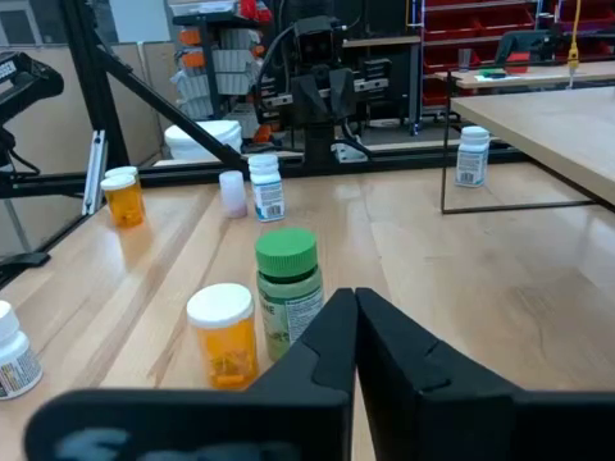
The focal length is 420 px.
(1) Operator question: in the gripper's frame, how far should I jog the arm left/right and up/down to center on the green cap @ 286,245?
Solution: left: 1.1 inches and down: 1.9 inches
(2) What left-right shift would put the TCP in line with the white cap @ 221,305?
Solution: left: 2.8 inches
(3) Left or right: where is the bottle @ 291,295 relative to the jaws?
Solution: left
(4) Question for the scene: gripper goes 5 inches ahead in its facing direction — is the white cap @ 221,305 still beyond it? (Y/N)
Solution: Y
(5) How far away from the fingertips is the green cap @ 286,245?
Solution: about 6.7 inches
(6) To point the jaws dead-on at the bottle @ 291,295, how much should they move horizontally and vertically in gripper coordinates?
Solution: left: 0.9 inches and down: 3.1 inches
